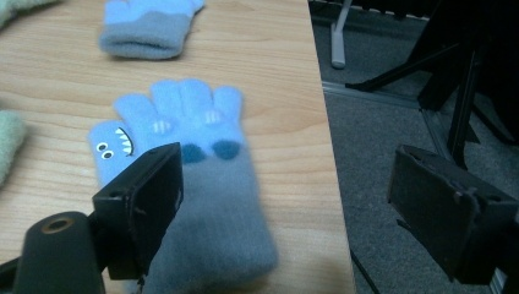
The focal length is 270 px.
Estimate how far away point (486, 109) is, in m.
1.262
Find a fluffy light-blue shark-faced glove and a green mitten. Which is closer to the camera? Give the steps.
Fluffy light-blue shark-faced glove: at (146, 27), depth ~ 19.9 cm
Green mitten: at (14, 131), depth ~ 13.1 cm
Depths: 13.1 < 19.9
Closer to the camera: green mitten
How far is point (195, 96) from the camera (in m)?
0.166
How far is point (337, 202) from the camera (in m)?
0.135
